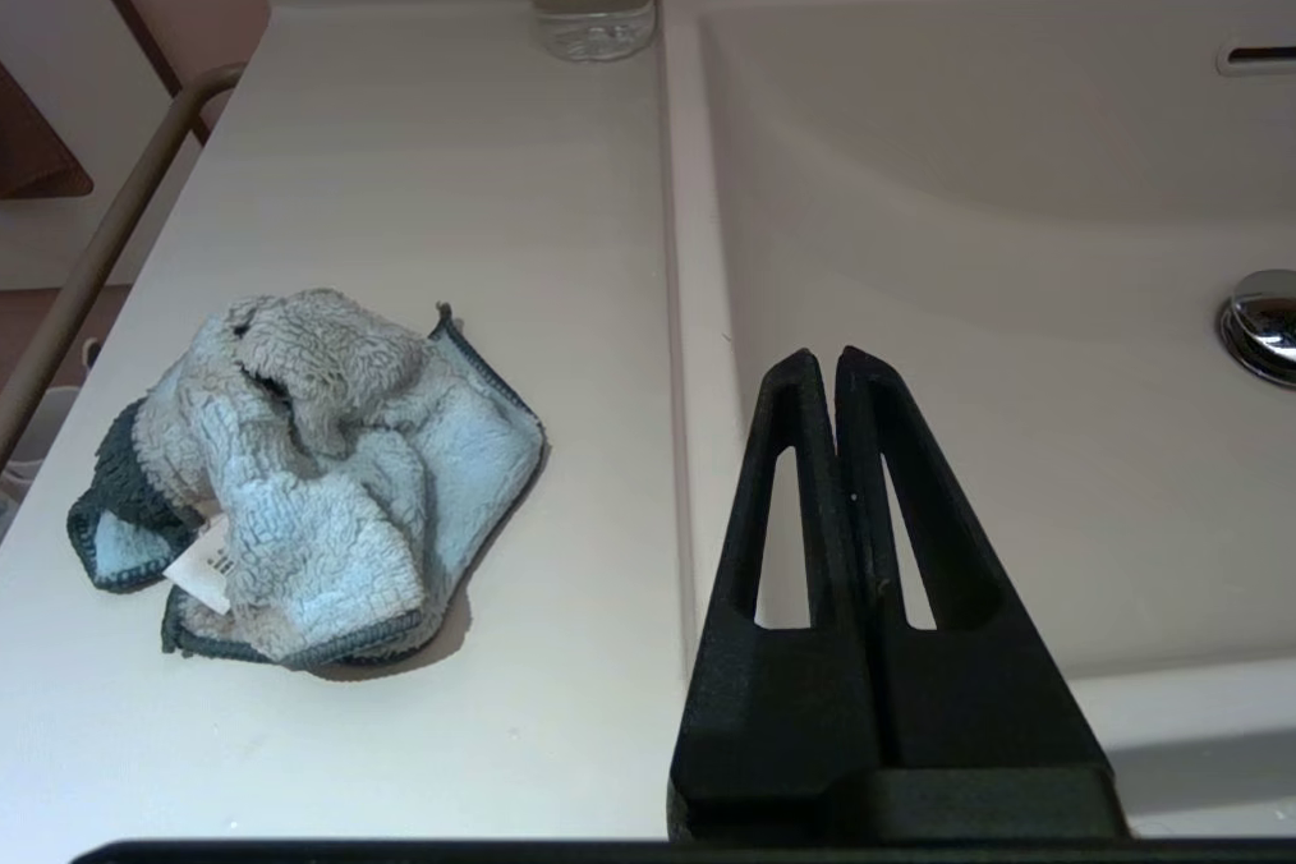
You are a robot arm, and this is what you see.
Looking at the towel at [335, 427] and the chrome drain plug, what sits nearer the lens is the towel.
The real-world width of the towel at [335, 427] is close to 14 centimeters.
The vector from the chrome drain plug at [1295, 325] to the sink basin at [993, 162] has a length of 17 centimeters.
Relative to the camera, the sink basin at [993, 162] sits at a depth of 44 centimeters.
